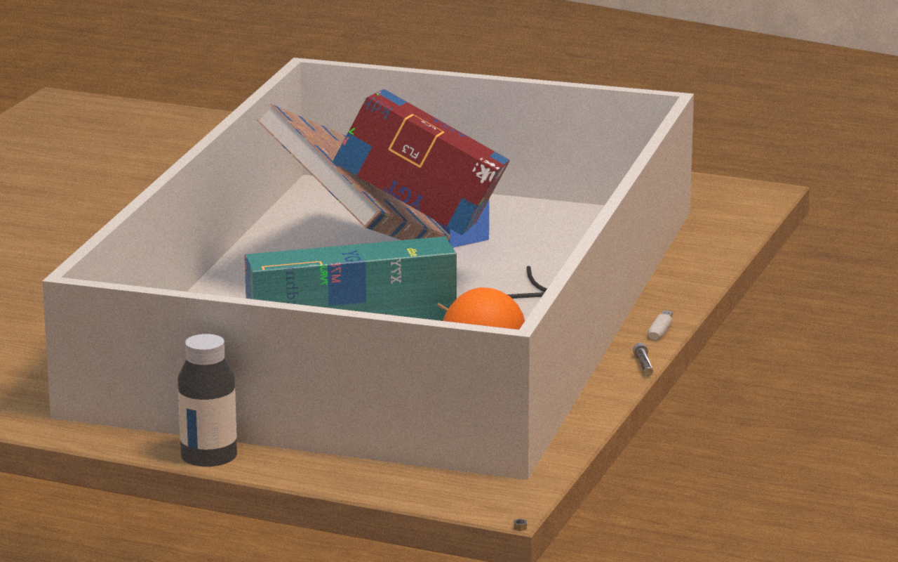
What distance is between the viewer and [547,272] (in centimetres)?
257.3

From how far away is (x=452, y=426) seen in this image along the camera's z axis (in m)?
2.19

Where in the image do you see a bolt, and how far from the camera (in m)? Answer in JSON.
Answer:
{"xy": [642, 357], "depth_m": 2.378}

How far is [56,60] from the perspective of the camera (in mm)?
5354

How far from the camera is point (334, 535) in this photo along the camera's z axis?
355.7 centimetres

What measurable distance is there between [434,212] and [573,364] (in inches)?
8.75

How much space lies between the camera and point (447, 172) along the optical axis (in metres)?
2.43

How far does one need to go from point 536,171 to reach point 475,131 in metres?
0.07

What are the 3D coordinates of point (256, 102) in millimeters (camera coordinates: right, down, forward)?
(-181, -167, 2656)

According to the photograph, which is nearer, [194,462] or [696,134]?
[194,462]

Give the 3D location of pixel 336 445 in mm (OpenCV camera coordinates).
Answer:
(-88, 129, 2226)

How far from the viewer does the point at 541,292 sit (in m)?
2.52

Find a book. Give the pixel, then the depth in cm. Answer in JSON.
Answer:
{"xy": [344, 183], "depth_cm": 243.6}

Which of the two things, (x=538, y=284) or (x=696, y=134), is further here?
(x=696, y=134)

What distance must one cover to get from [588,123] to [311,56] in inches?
106.66

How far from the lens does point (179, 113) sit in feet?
9.82

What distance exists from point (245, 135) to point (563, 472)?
1.935 ft

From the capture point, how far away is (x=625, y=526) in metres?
3.58

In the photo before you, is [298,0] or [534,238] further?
[298,0]
